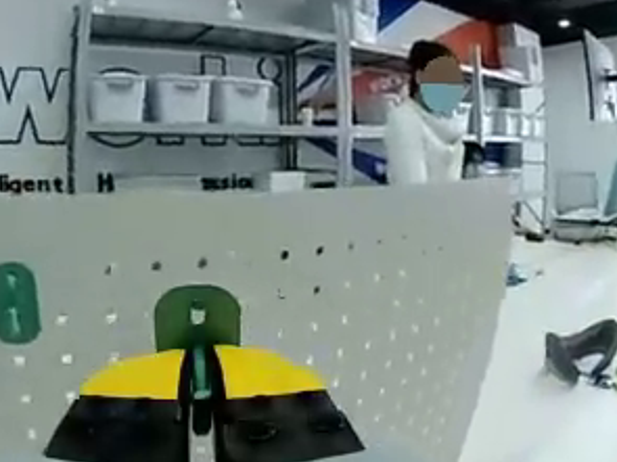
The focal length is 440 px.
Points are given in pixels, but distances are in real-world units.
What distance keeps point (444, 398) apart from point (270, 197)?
0.963 feet

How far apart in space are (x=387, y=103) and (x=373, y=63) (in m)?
0.554

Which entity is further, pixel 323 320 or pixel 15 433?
pixel 323 320

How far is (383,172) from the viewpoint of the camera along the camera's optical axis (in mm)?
3542

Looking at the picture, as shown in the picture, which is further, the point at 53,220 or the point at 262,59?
the point at 262,59

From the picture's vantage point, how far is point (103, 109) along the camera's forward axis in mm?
1824

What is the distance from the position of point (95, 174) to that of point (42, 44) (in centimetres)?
83.9

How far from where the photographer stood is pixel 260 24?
87.43 inches

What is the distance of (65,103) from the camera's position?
2.166 m

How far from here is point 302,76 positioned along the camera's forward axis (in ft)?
9.857

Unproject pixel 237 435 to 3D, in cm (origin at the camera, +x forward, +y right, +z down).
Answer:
(7.2, -1.0, 3.6)

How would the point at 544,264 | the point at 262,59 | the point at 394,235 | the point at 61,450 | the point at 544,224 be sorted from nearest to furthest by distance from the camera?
the point at 61,450 → the point at 394,235 → the point at 544,264 → the point at 262,59 → the point at 544,224

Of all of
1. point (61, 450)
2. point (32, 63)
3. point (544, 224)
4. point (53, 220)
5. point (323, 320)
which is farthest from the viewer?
point (544, 224)

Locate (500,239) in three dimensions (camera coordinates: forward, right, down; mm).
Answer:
(410, 192, 16)

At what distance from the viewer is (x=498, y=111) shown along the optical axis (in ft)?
12.050

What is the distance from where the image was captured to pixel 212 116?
2.184 m

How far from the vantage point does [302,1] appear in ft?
9.748

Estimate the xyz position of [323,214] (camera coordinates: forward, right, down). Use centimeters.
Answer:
(27.8, 0.9, -1.0)

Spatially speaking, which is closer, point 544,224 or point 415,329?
point 415,329

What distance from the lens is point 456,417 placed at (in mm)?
436

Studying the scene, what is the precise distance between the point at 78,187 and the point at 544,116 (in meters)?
4.560

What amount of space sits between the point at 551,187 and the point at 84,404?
226.42 inches

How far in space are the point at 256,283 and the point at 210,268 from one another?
0.032 metres
